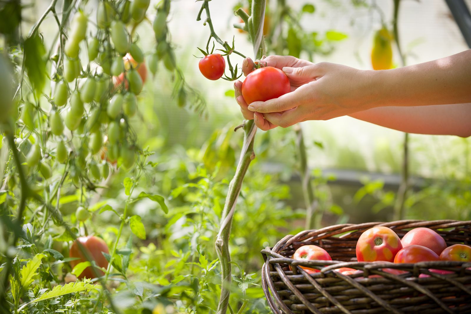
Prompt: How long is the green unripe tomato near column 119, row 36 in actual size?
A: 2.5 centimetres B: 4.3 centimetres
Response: B: 4.3 centimetres

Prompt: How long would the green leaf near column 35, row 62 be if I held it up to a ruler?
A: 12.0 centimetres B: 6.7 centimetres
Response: B: 6.7 centimetres

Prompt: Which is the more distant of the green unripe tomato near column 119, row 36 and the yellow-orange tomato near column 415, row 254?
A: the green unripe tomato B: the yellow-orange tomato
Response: B: the yellow-orange tomato

